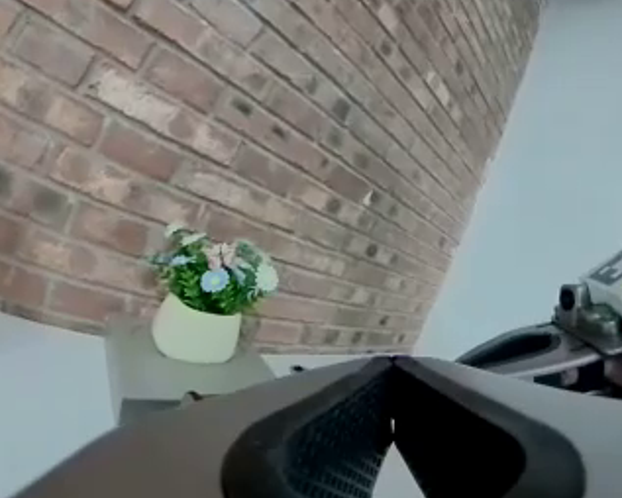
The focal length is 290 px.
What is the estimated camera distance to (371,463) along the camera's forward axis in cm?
9.1

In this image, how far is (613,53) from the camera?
633mm

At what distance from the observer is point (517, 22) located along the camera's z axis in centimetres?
77.2

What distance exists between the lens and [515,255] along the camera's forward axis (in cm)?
84.3

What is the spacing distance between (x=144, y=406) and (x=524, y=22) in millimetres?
1611

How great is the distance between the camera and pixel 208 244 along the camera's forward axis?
0.503 meters

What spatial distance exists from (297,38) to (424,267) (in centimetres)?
74.1

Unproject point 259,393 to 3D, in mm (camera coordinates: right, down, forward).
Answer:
(-15, 40, 81)

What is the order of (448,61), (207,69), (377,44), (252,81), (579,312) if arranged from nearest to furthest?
(579,312), (207,69), (252,81), (377,44), (448,61)

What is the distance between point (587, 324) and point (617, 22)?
157.2cm

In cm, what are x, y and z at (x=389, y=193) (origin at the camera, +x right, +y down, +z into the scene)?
(18.9, -13.8, 70.0)

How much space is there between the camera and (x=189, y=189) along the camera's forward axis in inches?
17.97

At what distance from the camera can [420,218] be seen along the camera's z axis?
2.651 ft

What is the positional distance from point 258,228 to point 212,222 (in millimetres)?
82

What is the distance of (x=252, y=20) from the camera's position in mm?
399

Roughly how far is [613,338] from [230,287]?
0.420m

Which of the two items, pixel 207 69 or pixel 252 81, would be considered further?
pixel 252 81

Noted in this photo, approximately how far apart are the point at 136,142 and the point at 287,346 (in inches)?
19.60

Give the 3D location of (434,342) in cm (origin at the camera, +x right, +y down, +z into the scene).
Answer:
(42.8, 34.7, 98.5)

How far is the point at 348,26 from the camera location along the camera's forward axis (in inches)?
18.86

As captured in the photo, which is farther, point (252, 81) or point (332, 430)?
point (252, 81)

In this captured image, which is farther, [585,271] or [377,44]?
[585,271]

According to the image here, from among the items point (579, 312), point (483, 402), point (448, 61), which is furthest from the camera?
point (448, 61)
